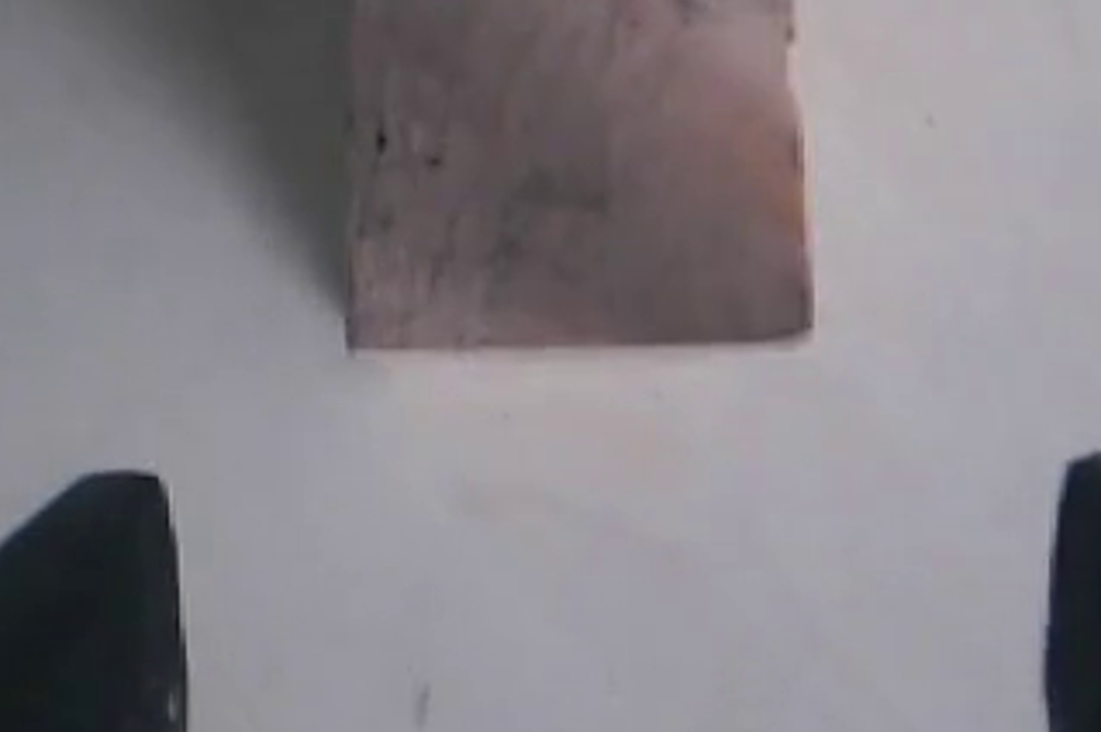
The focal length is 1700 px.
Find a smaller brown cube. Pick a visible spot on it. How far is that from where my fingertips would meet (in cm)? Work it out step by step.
Where the fingertips would meet: pixel (617, 594), depth ≈ 12.0 cm
Smaller brown cube: pixel (574, 146), depth ≈ 14.1 cm
Ahead = object depth - fingertip depth = 14.1 - 12.0 = 2.1 cm
Right of the fingertips ≈ -0.3 cm
Down from the fingertips ≈ -3.1 cm
Total distance = sqrt(ahead^2 + right^2 + down^2) = sqrt(2.1^2 + (-0.3)^2 + (-3.1)^2) = 3.8 cm
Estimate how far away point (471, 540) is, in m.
0.175
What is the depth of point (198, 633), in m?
0.173
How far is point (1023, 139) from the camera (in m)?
0.184
